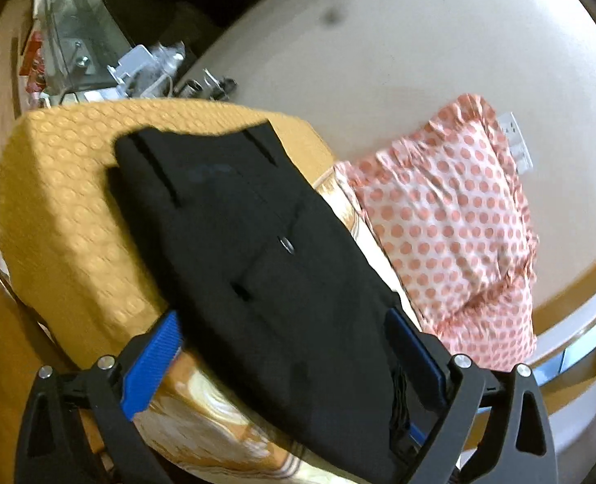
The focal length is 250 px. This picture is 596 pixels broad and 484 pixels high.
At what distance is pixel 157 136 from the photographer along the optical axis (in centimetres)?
10.9

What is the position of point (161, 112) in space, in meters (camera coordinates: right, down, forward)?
(-0.106, -0.102, 0.156)

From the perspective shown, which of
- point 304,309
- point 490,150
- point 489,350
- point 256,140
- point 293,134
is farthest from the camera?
point 489,350

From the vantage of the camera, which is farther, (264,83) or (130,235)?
(264,83)

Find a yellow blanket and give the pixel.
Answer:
(64,203)

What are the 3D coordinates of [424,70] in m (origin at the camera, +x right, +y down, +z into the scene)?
(0.326, -0.433, 0.468)

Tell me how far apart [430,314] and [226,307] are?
60.0cm

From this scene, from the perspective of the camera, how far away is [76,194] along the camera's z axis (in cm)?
8.4

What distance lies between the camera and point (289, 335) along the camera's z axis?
0.435 feet

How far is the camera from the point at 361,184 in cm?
54.0

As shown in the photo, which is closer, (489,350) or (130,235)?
(130,235)

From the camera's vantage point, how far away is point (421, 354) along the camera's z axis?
0.078 m

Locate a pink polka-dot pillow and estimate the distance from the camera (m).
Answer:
(451,227), 0.494 m

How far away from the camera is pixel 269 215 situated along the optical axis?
176 millimetres

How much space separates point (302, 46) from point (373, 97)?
23.8cm

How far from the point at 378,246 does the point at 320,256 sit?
13.68 inches

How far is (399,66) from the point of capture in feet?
1.588

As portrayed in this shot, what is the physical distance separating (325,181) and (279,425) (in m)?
0.385

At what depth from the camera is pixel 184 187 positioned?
4.46 inches
